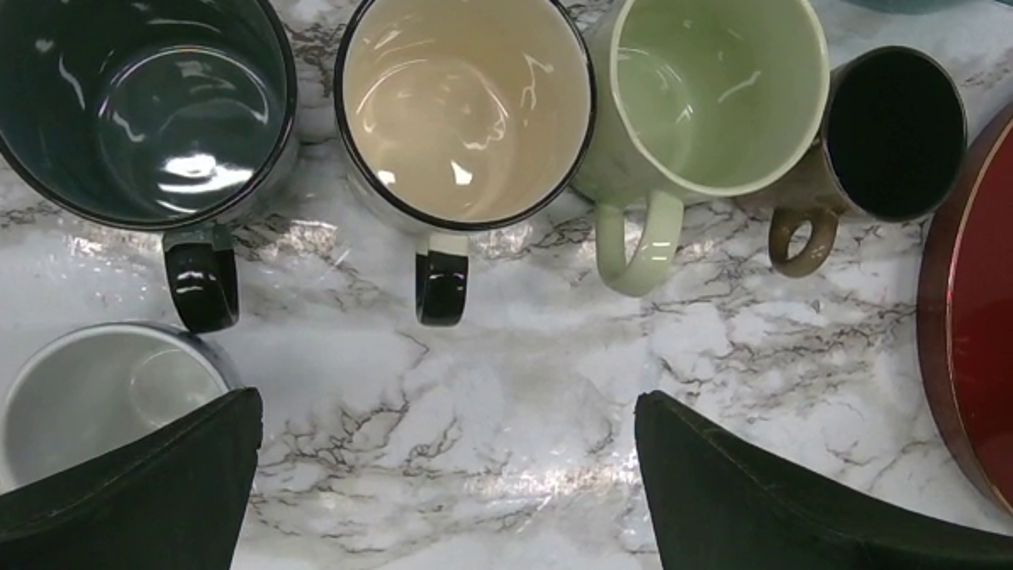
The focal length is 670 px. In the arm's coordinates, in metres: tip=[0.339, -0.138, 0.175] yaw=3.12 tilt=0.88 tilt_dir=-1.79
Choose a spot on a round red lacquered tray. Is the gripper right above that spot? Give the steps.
Round red lacquered tray: at (966, 280)
Spot straight below the gripper: (382, 358)
Gap right in the picture ~ 0.319 m
Gap up in the picture ~ 0.037 m
Picture right, in the arm's axes = (cos(yaw), sin(yaw)) = (cos(3.12), sin(3.12)) = (-1.000, 0.022)
Picture up, in the arm's axes = (-sin(yaw), cos(yaw)) = (-0.022, -1.000)
Move = gap right * picture right + gap up * picture up = 0.319 * (-1.000, 0.022) + 0.037 * (-0.022, -1.000) = (-0.320, -0.030) m
New position = tip + move = (0.339, -0.138) + (-0.320, -0.030) = (0.019, -0.168) m
Distance to move = sqrt((-0.320)**2 + (-0.030)**2) = 0.321 m
Lined up (within 0.02 m)? 0.321 >= 0.02, so no
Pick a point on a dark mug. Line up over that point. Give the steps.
Dark mug: at (136, 77)
Spot straight below the gripper: (382, 358)
Gap right in the picture ~ -0.100 m
Gap up in the picture ~ 0.116 m
Picture right, in the arm's axes = (cos(yaw), sin(yaw)) = (cos(3.12), sin(3.12)) = (-1.000, 0.022)
Picture up, in the arm's axes = (-sin(yaw), cos(yaw)) = (-0.022, -1.000)
Move = gap right * picture right + gap up * picture up = -0.100 * (-1.000, 0.022) + 0.116 * (-0.022, -1.000) = (0.097, -0.118) m
New position = tip + move = (0.339, -0.138) + (0.097, -0.118) = (0.436, -0.256) m
Distance to move = sqrt(0.097**2 + (-0.118)**2) = 0.153 m
Already lined up (within 0.02 m)? 0.153 >= 0.02, so no
